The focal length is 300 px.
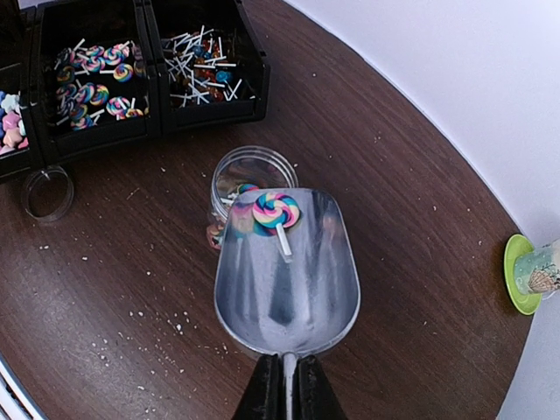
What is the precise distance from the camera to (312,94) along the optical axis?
42.2 cm

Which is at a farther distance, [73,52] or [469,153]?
[469,153]

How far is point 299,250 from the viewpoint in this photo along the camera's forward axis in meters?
0.14

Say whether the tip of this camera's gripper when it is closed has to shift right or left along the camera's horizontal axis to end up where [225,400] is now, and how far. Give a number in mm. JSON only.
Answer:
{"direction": "left", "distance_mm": 60}

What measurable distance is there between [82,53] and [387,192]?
17.02 inches

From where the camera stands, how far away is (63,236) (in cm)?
25.4

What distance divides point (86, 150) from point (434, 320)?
44.9cm

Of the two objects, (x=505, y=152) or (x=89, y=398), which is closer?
(x=89, y=398)

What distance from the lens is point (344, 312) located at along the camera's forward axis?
110 mm

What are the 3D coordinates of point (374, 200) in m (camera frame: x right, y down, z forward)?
(0.119, -0.010, 0.381)

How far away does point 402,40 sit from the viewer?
44.0 cm

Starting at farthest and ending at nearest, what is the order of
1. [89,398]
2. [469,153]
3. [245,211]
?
[469,153]
[89,398]
[245,211]

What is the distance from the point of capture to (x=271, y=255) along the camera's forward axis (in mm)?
137

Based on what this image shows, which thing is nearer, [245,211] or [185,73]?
[245,211]

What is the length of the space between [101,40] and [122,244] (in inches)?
9.76

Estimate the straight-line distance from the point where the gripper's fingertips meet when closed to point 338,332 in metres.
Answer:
0.02

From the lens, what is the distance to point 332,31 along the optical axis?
51.5 cm

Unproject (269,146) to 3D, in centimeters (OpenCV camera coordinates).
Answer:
(-1.9, -7.7, 36.5)

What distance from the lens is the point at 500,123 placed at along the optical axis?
40.5 centimetres

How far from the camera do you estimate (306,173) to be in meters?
0.37

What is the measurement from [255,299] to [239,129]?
11.07 inches

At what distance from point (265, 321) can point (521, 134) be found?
0.52 metres

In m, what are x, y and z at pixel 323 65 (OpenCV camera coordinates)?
(0.065, -0.241, 0.458)

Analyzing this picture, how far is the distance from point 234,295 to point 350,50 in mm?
530

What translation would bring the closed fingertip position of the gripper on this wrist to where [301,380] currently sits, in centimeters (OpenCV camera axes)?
(0.3, -0.6, -1.8)

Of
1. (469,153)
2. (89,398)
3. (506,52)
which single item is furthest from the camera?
(469,153)

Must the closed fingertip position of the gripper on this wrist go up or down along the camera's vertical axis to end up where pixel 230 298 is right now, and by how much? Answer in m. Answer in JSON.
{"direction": "up", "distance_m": 0.018}
